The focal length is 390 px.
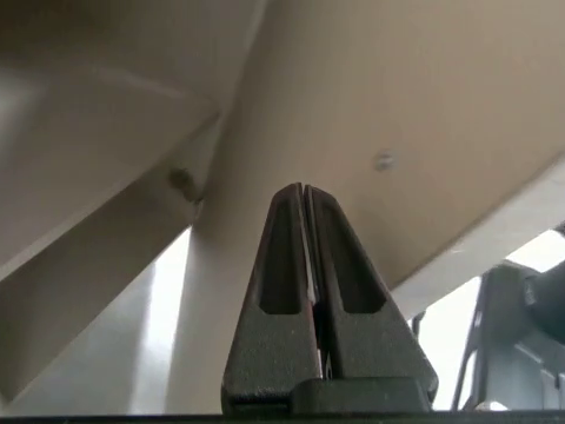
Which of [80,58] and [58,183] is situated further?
[80,58]

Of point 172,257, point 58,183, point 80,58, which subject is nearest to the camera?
point 58,183

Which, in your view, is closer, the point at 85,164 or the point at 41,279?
the point at 85,164

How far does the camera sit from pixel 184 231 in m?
0.707

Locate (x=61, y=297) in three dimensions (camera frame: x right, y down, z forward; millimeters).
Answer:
(-329, 127, 560)

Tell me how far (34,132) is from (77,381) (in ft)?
1.405

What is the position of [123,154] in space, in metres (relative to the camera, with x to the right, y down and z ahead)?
(-0.176, -0.063, 0.419)

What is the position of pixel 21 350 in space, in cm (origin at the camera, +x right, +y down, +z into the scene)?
(-35.1, 18.6, 50.2)

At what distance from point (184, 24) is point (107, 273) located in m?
0.392

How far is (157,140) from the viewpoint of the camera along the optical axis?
0.449m

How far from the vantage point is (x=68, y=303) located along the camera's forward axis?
560mm

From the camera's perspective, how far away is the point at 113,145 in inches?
16.61

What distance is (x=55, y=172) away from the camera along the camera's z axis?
374 mm

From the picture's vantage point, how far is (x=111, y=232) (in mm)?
647

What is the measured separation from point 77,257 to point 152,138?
28.0cm

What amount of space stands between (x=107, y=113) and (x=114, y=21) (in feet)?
0.504

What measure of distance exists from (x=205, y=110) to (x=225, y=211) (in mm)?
145

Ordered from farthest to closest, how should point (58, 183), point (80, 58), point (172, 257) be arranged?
point (172, 257) → point (80, 58) → point (58, 183)

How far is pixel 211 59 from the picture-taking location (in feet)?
1.582

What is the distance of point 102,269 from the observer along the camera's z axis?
609mm

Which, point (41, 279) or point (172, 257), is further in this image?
point (172, 257)

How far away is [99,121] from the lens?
17.09 inches

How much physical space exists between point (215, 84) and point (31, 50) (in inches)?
8.89
